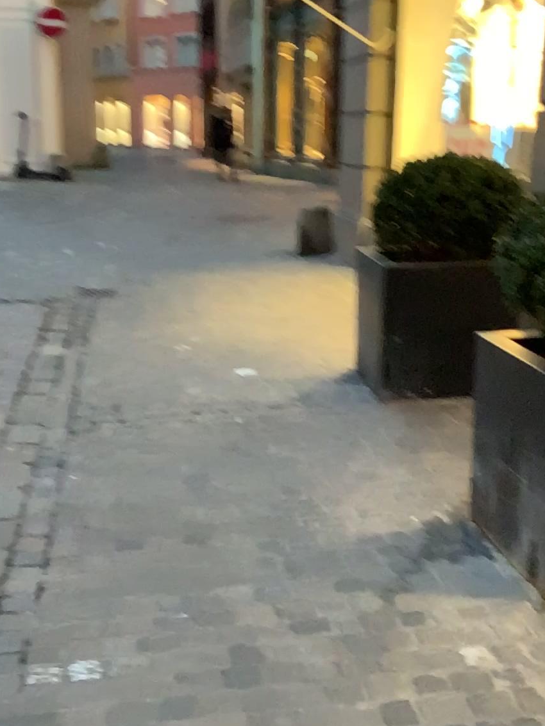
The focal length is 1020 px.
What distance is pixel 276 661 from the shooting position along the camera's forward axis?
238 cm

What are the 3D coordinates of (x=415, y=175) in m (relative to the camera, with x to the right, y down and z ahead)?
(0.62, -0.81, 4.45)

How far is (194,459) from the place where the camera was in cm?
376

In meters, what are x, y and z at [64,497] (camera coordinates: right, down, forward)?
(-0.70, 0.45, 3.40)

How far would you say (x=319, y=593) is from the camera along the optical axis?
2.71 metres

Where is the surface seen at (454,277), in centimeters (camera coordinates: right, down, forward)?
(77, -36, 433)

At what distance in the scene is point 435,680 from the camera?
2277 mm

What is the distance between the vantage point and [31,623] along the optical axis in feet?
8.46

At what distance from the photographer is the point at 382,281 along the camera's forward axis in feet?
14.4

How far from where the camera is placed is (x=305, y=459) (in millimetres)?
3736

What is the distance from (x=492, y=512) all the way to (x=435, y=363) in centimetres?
148

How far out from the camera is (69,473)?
11.9ft

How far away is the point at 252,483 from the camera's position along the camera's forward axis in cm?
351
